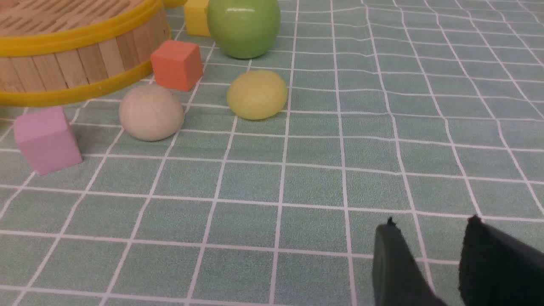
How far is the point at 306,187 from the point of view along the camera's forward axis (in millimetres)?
274

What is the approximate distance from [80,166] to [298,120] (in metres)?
0.179

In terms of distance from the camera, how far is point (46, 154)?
0.287 meters

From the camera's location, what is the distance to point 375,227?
24.5cm

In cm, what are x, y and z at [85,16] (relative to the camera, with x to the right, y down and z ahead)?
(-18.1, -13.3, 36.0)

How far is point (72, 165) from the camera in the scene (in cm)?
30.3

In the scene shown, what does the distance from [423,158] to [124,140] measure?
9.47 inches

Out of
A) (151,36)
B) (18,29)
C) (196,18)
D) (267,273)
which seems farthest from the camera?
(196,18)

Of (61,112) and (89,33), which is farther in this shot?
(89,33)

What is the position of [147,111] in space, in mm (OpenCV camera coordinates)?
(-105, -38, 305)

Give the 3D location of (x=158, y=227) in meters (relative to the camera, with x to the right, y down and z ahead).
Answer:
(-0.080, 0.044, 0.256)

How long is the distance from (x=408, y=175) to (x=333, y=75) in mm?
150

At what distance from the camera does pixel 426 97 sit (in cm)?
34.4

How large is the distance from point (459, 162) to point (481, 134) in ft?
0.130

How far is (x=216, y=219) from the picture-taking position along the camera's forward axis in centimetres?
25.8

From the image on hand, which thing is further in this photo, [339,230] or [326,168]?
[326,168]

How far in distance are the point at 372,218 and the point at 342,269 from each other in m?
0.043

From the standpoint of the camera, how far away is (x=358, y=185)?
27.1 cm

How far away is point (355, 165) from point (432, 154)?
0.058m

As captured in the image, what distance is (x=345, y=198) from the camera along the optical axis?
0.866 ft

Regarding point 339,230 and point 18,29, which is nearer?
point 339,230

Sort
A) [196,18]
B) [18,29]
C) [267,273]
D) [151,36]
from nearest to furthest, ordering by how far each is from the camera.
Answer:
[267,273]
[18,29]
[151,36]
[196,18]

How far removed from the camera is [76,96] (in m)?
0.360
